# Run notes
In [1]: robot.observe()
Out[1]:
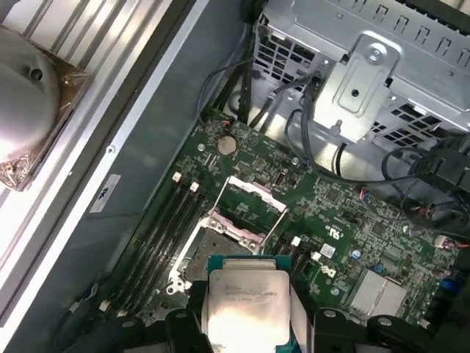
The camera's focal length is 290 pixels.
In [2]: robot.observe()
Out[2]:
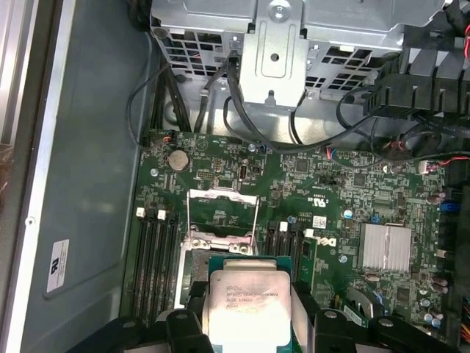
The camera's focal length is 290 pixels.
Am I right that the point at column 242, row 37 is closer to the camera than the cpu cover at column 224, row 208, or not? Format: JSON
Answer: {"value": true}
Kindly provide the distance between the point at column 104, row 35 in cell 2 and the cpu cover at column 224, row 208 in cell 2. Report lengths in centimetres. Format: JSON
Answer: {"value_cm": 17.6}
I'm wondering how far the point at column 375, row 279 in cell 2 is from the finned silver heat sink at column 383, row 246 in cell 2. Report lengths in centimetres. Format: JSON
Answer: {"value_cm": 3.4}
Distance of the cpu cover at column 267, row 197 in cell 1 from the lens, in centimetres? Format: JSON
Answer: {"value_cm": 30.5}
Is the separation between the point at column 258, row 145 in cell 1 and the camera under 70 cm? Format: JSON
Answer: {"value": true}
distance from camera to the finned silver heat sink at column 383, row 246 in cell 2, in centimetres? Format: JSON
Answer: {"value_cm": 27.1}
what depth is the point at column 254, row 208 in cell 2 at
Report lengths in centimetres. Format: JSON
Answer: {"value_cm": 28.8}
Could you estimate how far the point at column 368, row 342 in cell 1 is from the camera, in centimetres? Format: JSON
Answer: {"value_cm": 10.2}
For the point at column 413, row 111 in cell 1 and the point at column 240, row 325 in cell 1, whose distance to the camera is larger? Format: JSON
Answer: {"value": "point at column 413, row 111 in cell 1"}
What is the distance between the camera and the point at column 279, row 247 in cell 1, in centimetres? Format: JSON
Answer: {"value_cm": 29.8}
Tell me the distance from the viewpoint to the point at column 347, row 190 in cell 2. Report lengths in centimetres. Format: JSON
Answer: {"value_cm": 28.8}
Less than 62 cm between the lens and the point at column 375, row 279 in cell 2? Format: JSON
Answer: {"value": true}
